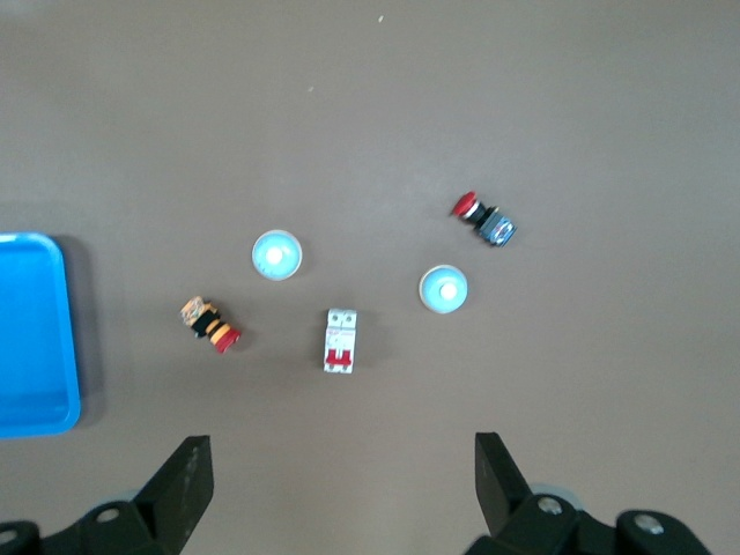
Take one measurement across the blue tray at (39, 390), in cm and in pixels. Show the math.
True size ≈ 26.1 cm
Edges: (39, 234), (39, 434)
Size in pixels = 434 - 234 = 200 px
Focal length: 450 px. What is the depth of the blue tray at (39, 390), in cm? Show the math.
Distance from the camera = focal length × true size / size in pixels = 450 × 26.1 / 200 = 58.7 cm
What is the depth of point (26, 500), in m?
0.618
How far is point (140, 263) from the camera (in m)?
0.593
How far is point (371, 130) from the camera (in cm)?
58.7
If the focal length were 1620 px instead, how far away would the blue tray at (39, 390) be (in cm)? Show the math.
Distance from the camera = focal length × true size / size in pixels = 1620 × 26.1 / 200 = 211.4 cm
